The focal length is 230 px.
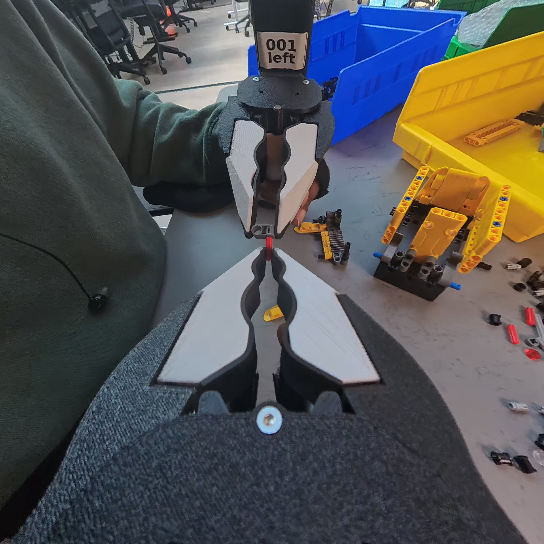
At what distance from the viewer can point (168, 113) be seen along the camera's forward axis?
0.304m

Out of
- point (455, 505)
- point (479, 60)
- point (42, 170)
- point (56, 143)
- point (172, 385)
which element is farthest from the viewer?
point (479, 60)

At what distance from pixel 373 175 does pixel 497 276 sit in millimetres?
191

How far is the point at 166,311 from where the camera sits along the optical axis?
0.243 metres

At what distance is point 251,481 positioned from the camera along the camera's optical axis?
4.3 centimetres

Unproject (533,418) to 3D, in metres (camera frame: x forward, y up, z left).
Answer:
(0.162, -0.104, -0.186)

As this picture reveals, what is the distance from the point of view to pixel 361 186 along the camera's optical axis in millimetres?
318

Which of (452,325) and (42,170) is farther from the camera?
(452,325)

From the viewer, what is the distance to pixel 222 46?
3212 millimetres

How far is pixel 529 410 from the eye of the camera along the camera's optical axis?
16.4 centimetres

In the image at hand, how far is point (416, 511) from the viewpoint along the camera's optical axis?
0.040 metres

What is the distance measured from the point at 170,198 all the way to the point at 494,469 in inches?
16.50

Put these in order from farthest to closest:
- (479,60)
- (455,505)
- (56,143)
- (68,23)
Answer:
(479,60)
(68,23)
(56,143)
(455,505)

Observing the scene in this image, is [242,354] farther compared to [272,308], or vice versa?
[272,308]

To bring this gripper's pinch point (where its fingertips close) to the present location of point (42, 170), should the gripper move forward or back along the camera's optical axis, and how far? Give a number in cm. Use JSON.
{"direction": "forward", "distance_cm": 2.0}

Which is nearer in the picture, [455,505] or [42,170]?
[455,505]

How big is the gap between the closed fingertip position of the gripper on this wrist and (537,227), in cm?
24.6

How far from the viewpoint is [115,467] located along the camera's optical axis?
0.044 metres

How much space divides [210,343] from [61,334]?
6.30 inches

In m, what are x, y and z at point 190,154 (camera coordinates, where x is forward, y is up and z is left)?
(0.307, 0.158, 0.109)

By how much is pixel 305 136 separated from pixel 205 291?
14.8 cm

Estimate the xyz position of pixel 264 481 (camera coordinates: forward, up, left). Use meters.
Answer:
(0.043, -0.039, 0.001)

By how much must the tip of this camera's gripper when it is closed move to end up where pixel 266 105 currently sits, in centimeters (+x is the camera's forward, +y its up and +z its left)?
(3.3, 12.1, 0.5)

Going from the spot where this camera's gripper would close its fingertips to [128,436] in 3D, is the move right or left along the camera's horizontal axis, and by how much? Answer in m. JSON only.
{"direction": "left", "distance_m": 0.033}

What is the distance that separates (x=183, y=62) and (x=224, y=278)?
417.8 centimetres

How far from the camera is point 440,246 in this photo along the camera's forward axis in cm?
18.6

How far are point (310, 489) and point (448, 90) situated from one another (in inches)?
16.74
